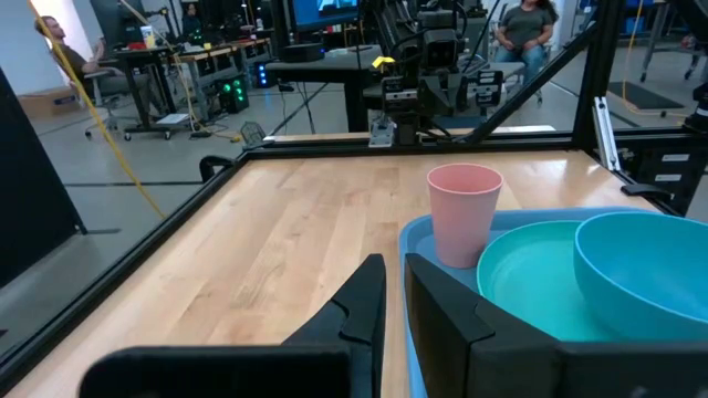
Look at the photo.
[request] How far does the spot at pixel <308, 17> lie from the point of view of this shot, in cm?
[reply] 119.6 cm
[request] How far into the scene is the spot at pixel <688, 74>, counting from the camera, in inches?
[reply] 168.1 in
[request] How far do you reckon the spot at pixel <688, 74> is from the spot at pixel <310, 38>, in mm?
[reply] 5196 mm
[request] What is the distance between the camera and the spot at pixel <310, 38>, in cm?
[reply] 130.6 cm
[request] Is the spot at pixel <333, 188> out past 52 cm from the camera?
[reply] yes
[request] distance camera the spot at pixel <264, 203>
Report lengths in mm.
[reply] 644 mm
